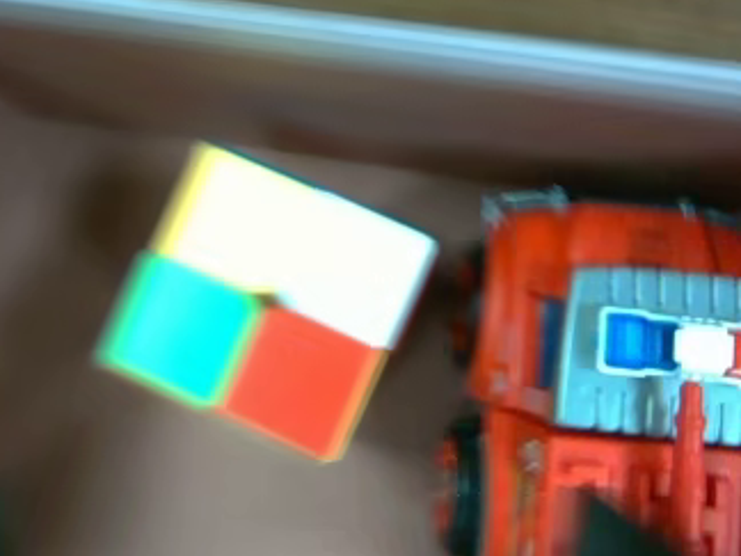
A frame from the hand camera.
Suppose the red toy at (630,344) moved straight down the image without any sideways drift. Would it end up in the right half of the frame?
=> Yes
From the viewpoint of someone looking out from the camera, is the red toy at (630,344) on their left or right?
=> Right
